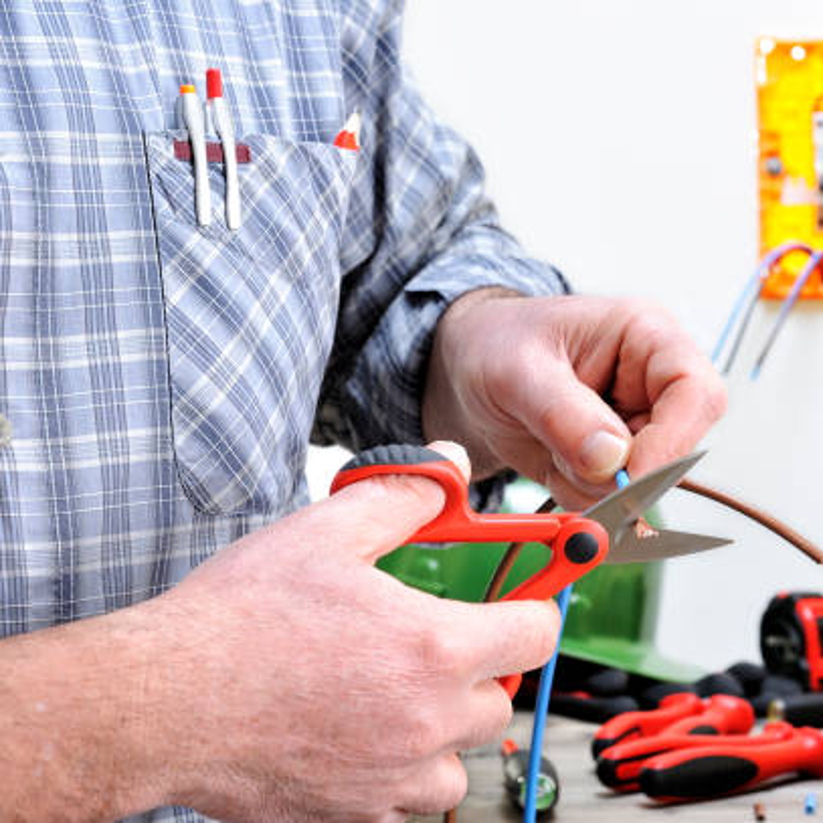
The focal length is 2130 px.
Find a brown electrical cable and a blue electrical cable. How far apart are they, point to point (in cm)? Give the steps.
Brown electrical cable: at (704, 494), depth ~ 93.7 cm
Blue electrical cable: at (787, 308), depth ~ 156.8 cm
Gap across the image ~ 14.2 cm
Depth gap = 156.8 - 93.7 = 63.1 cm
Distance = sqrt(gap across the image**2 + depth gap**2) = sqrt(14.2**2 + 63.1**2) = 64.7 cm
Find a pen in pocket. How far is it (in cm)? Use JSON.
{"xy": [227, 146], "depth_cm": 93.4}
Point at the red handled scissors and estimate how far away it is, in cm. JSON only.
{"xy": [551, 530], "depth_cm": 83.9}
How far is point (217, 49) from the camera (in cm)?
96.3
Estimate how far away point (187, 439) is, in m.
0.90
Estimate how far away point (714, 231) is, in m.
1.58
